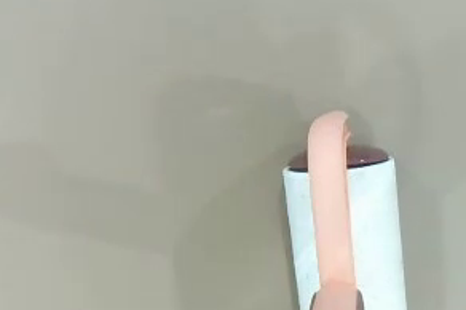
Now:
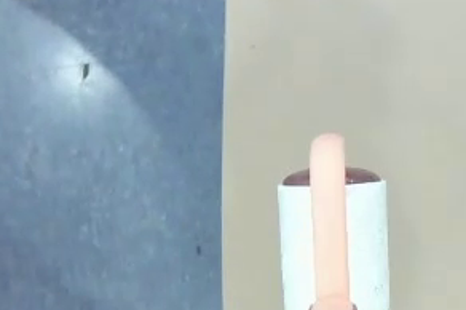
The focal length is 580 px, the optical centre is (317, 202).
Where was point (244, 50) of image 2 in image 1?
out of view
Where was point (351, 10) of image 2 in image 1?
out of view
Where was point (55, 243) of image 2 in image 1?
out of view
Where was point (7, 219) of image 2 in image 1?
out of view
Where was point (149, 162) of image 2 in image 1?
out of view
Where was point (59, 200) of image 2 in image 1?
out of view
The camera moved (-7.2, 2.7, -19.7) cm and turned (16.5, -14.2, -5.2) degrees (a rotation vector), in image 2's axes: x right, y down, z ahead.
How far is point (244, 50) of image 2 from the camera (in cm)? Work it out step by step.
Match in image 1: out of view, so can't triangulate
Estimated depth ≈ 45.6 cm
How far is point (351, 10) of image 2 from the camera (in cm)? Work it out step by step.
Match in image 1: out of view, so can't triangulate
Estimated depth ≈ 45.8 cm
